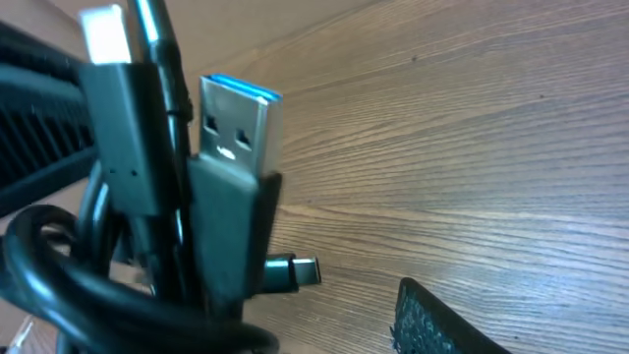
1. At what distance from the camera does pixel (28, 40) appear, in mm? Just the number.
117
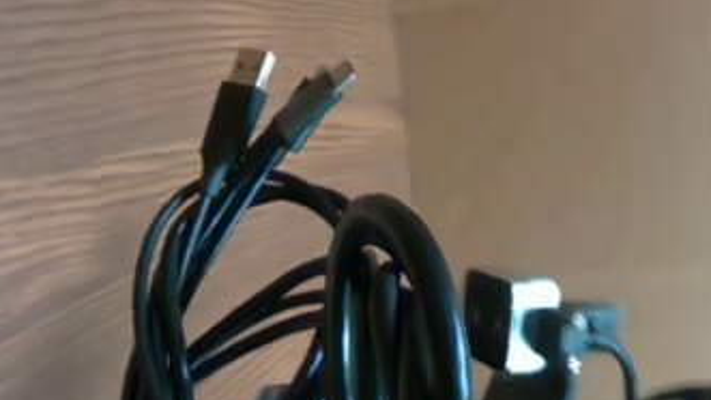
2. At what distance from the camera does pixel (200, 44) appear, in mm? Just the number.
582
